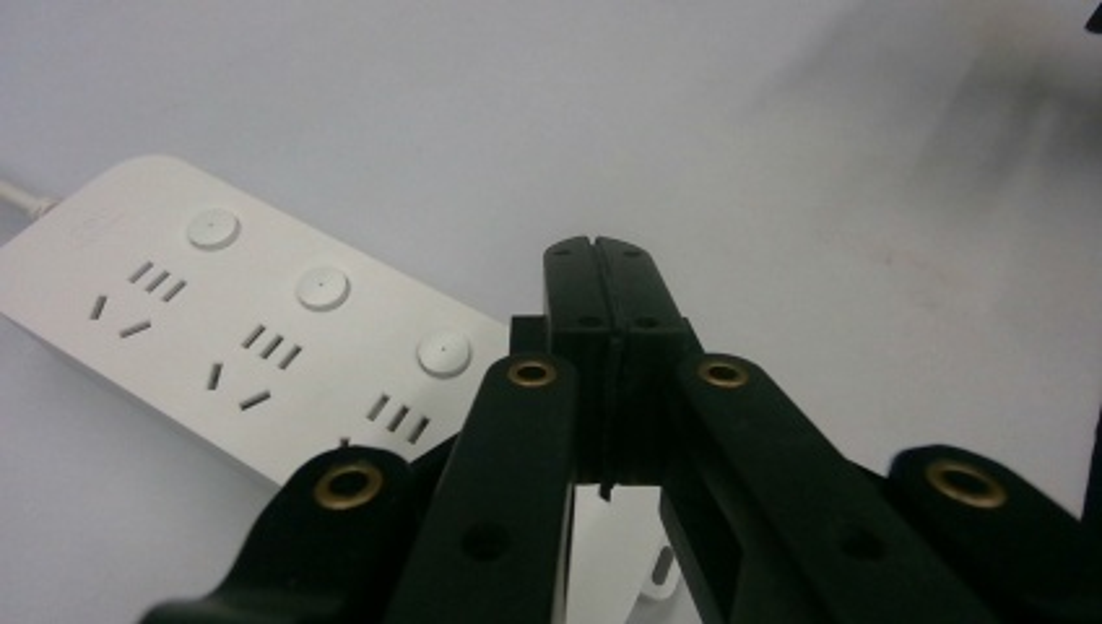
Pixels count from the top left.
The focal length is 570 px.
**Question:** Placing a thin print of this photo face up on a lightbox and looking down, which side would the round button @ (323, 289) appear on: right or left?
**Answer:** left

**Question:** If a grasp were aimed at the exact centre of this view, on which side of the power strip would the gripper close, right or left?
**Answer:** right

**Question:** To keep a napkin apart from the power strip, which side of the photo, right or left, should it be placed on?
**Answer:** right

